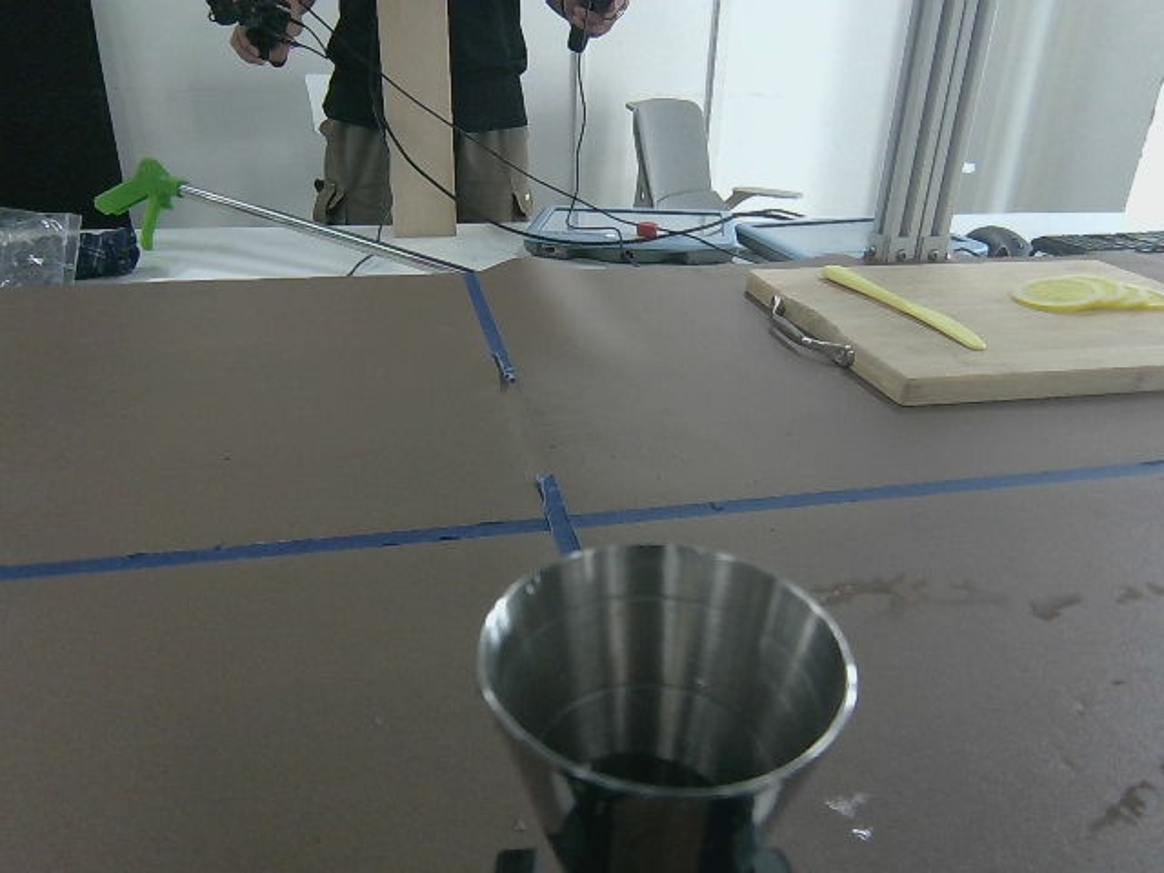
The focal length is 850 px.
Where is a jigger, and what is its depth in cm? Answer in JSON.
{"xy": [668, 675], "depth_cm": 18.1}
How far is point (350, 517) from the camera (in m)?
0.36
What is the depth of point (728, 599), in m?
0.18
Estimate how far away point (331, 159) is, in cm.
155.9
